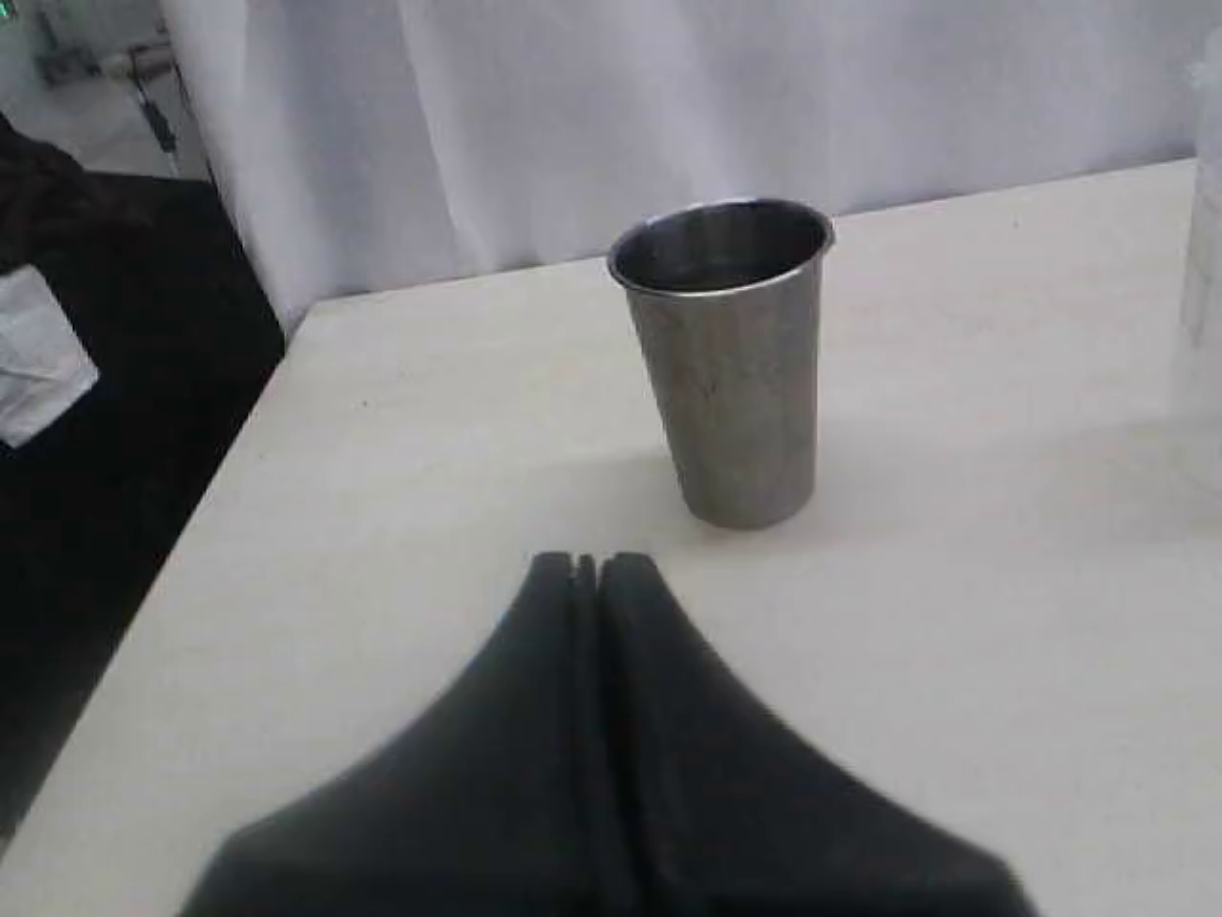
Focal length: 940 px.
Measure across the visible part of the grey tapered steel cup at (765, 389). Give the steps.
Physical span ≈ 13.6 cm
Edges: (706, 205), (803, 503)
Span in pixels = √((803 − 706)² + (503 − 205)²) = 313 px
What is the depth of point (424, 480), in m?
0.487
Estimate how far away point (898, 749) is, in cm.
30.6
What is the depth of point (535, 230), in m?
0.672
